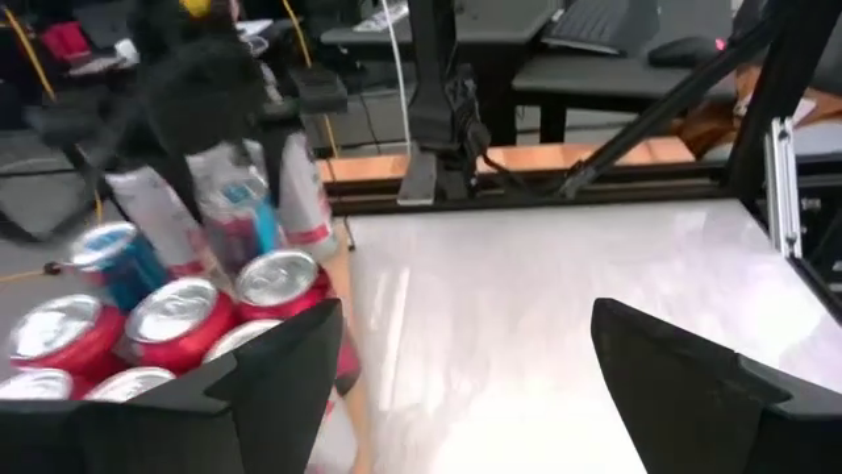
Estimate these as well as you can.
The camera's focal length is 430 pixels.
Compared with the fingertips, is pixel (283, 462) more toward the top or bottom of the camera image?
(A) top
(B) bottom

B

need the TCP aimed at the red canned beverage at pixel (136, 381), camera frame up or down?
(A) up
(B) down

B

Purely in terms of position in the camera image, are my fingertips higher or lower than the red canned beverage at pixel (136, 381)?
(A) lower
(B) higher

B

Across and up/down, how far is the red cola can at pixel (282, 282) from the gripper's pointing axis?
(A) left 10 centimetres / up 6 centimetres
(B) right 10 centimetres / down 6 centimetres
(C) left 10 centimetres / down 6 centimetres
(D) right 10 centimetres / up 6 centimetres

C

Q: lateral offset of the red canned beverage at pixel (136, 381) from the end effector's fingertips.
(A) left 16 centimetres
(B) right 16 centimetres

A

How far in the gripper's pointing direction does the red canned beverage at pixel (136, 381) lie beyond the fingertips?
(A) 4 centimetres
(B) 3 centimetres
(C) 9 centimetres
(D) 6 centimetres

C

